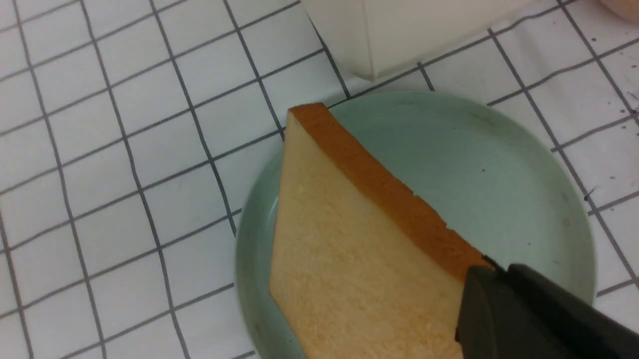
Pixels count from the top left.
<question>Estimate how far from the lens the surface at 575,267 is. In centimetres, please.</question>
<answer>24.1 cm.</answer>
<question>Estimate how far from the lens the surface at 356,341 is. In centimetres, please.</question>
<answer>16.2 cm.</answer>
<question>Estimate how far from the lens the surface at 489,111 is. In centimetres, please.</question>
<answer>25.8 cm.</answer>
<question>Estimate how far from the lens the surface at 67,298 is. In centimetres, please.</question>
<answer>27.8 cm.</answer>
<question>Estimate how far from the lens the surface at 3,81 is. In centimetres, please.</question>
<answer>32.4 cm.</answer>
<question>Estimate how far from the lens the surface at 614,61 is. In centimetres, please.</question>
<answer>26.9 cm.</answer>
